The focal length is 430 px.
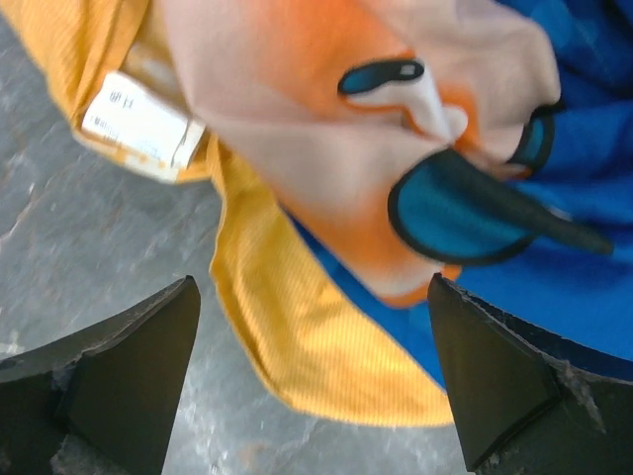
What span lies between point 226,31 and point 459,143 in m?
0.098

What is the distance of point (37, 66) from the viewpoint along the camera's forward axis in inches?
8.47

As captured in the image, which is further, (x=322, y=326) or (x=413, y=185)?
(x=322, y=326)

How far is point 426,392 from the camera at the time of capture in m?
0.221

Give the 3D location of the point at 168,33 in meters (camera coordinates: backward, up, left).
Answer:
(-0.145, 0.070, 0.050)

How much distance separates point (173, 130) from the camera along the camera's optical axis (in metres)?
0.179

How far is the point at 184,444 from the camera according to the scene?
0.764 ft

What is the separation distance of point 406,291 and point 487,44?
4.10 inches

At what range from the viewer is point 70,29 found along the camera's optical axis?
0.189 metres

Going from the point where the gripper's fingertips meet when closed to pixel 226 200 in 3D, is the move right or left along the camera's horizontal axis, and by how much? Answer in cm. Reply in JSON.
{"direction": "left", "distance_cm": 4.2}

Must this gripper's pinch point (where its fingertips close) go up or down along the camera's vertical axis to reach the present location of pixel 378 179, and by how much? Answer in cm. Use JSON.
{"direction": "up", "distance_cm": 3.9}

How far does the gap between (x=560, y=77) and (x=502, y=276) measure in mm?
96

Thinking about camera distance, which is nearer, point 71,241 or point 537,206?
point 537,206

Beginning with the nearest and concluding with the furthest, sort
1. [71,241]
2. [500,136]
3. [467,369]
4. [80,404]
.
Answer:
[80,404] < [467,369] < [500,136] < [71,241]

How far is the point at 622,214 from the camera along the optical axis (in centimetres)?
16.1

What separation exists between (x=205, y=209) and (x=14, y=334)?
4.79 inches

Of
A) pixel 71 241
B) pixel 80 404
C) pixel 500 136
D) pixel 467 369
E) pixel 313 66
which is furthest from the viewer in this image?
pixel 71 241

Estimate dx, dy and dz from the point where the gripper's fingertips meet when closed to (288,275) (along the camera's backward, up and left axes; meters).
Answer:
(-0.073, -0.003, 0.013)

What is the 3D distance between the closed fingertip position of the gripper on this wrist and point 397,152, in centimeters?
5.8

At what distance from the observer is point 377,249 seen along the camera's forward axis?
0.549 ft

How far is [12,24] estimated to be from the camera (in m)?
0.197

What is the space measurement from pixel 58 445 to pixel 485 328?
0.290 feet

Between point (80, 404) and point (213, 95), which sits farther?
point (213, 95)

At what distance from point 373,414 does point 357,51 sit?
0.173 metres

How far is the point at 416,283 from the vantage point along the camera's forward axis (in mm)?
170

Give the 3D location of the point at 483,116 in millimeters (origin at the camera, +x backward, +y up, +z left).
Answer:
(-175, 50, -68)

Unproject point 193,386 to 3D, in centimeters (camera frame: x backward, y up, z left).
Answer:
(-23.0, -8.1, 6.7)
